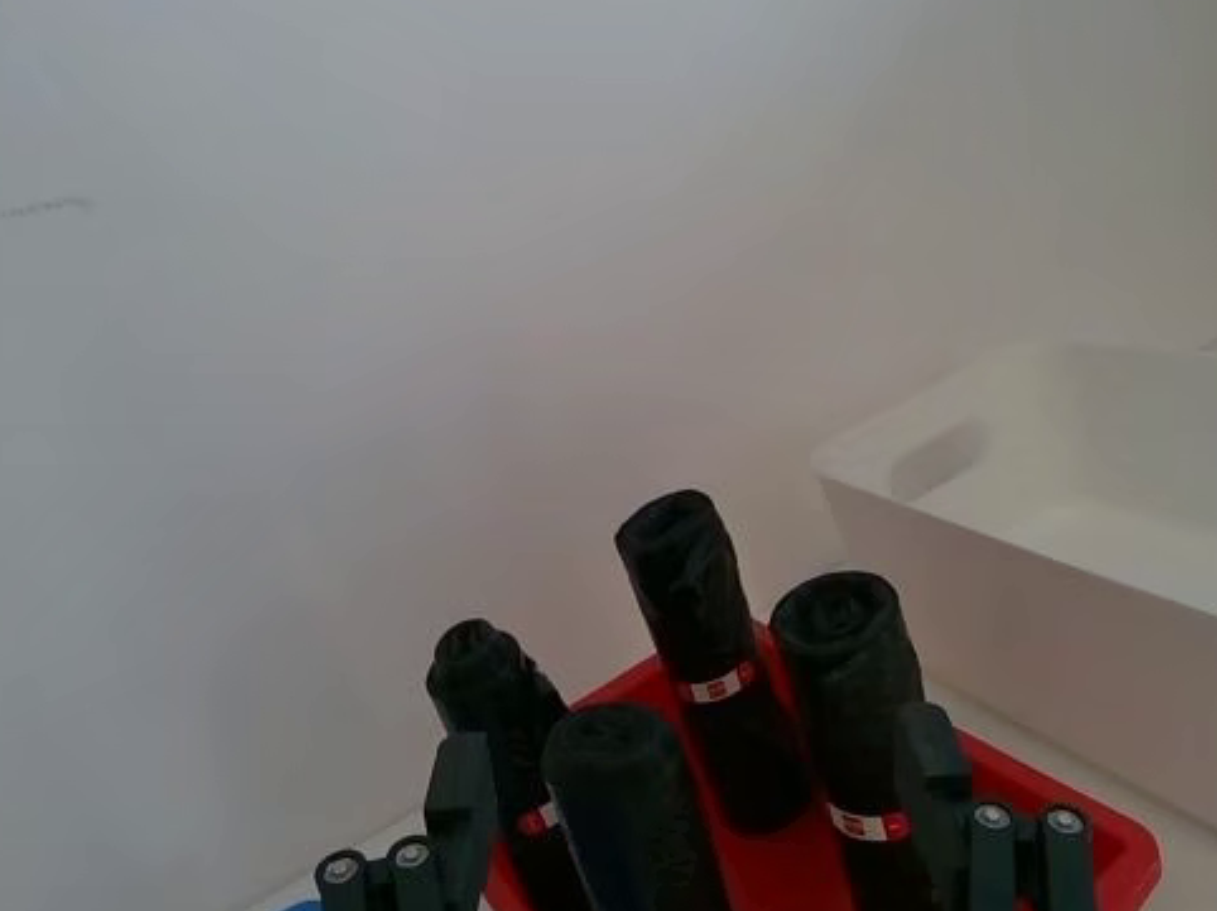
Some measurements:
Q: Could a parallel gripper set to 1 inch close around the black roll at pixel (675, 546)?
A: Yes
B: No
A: B
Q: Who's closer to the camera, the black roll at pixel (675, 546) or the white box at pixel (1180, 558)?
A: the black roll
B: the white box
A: A
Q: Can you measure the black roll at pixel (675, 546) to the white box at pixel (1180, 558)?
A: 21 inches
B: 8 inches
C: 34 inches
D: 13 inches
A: D
